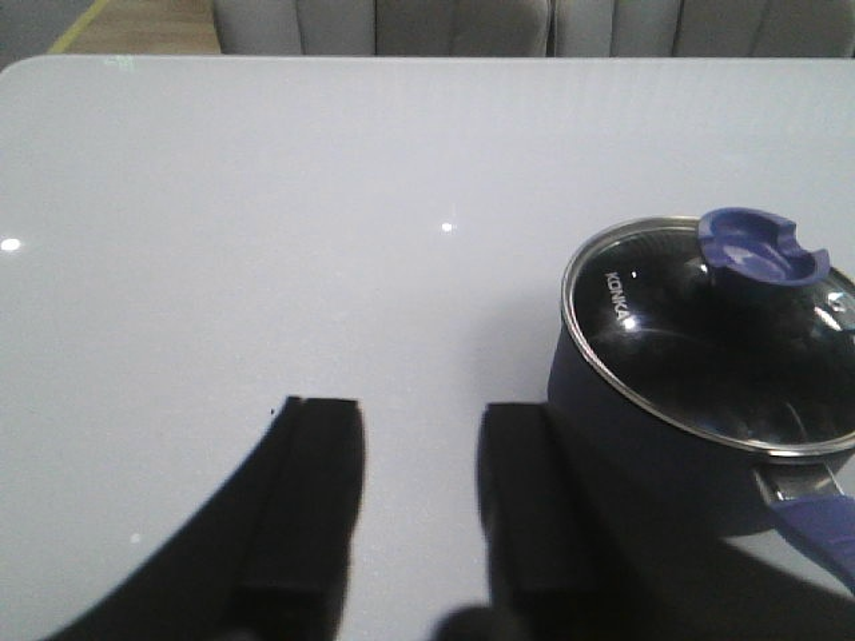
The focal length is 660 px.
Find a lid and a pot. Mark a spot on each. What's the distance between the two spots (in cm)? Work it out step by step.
Lid: pixel (716, 323), depth ~ 33.6 cm
Pot: pixel (704, 361), depth ~ 32.8 cm
Offset across the image ~ 2.0 cm
Depth offset = 33.6 - 32.8 = 0.8 cm
Distance = sqrt(offset across the image**2 + depth offset**2) = sqrt(2.0**2 + 0.8**2) = 2.2 cm
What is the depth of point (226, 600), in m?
0.074
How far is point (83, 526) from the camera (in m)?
0.347
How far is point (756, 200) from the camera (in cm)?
59.6
